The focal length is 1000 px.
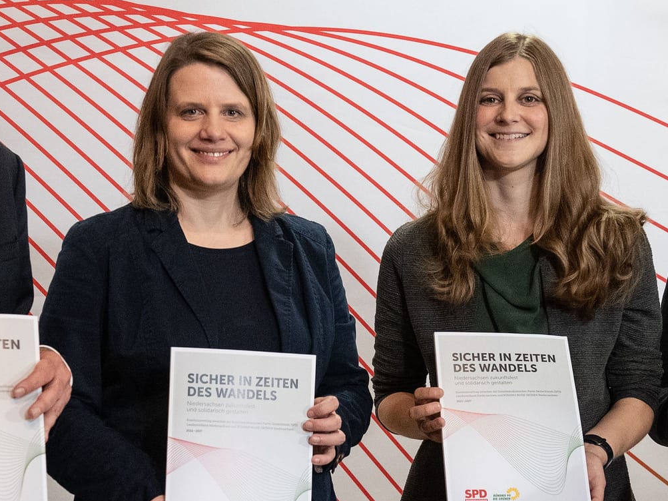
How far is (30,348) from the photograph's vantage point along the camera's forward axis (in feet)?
5.69

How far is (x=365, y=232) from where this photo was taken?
3.63 m

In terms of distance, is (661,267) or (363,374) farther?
(661,267)

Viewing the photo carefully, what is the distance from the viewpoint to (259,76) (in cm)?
221

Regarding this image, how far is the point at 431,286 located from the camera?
2.23 meters

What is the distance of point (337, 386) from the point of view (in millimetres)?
2243

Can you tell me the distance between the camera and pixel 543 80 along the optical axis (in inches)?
91.0

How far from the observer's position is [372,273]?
363 cm

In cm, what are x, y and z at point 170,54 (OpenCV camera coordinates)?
(-36, -43, 220)

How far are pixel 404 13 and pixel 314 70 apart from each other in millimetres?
410

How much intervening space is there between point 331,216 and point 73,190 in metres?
0.91

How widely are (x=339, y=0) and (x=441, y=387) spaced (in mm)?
2017

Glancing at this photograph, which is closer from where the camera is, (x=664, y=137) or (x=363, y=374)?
(x=363, y=374)

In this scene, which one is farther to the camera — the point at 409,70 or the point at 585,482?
the point at 409,70

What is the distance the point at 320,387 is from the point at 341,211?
1456 millimetres

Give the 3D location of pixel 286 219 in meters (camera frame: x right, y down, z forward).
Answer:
(-0.11, -0.07, 2.28)

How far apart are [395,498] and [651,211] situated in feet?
4.81

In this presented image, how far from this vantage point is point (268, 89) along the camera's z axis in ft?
7.33

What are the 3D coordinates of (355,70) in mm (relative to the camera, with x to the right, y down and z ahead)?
(77, -651, 3644)

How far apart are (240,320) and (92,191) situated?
1.54m

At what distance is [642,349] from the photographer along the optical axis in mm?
2266
